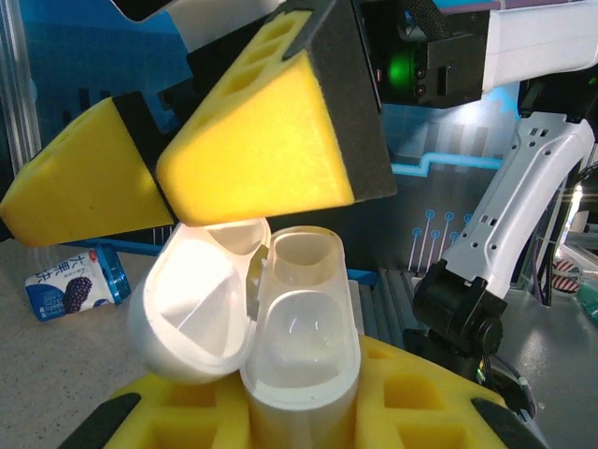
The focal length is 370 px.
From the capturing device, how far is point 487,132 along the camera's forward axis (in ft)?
2.12

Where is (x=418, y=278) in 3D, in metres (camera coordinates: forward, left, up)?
(0.709, -0.233, -0.106)

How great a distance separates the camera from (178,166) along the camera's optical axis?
0.223 ft

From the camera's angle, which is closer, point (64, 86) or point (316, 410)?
point (316, 410)

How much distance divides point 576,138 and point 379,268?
44.1cm

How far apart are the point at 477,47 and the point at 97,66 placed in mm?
685

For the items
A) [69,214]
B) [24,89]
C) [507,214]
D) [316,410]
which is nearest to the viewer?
[316,410]

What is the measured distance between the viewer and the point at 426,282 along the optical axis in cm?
40.5

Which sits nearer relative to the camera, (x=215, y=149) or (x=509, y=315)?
(x=215, y=149)

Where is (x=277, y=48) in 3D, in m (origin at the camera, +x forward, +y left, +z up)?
(0.084, 0.005, 0.041)

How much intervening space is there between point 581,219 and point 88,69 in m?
1.25

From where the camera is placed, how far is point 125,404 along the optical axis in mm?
60

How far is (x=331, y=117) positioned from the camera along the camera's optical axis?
7.5cm

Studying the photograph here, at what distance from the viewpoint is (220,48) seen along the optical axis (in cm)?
13.6

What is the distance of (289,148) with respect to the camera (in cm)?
7.3

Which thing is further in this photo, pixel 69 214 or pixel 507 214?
pixel 507 214

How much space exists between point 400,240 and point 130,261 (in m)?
0.52

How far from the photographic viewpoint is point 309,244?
97 millimetres

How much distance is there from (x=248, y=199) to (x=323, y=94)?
2.6 cm

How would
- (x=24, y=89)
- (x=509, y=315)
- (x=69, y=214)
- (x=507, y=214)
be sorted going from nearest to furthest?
(x=69, y=214), (x=507, y=214), (x=509, y=315), (x=24, y=89)

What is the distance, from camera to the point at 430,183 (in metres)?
0.68

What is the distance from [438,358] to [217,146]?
417 millimetres

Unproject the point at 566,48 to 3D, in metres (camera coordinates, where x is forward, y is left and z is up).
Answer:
(0.306, -0.228, 0.149)
